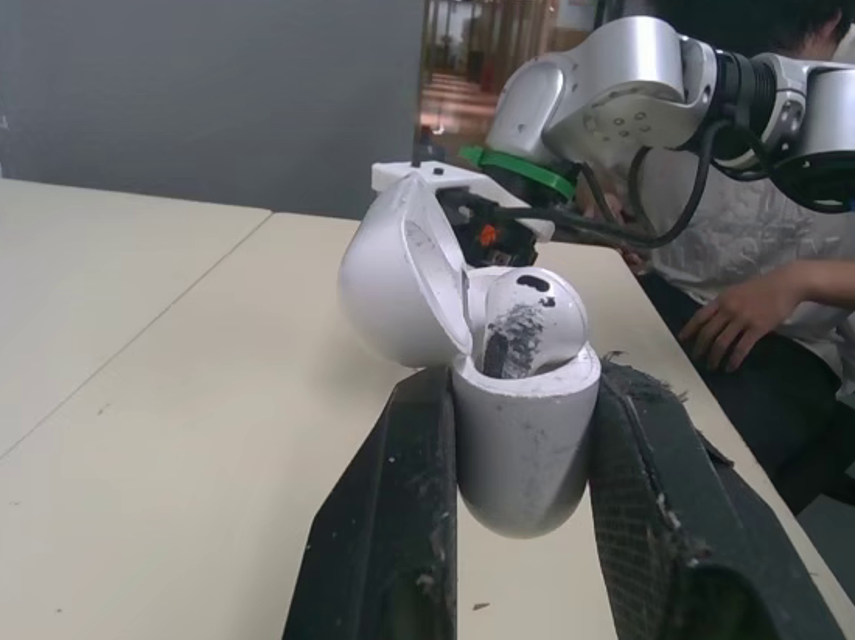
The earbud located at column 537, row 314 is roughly 1.4 centimetres across.
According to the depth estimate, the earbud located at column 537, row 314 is 8.3 centimetres from the camera.
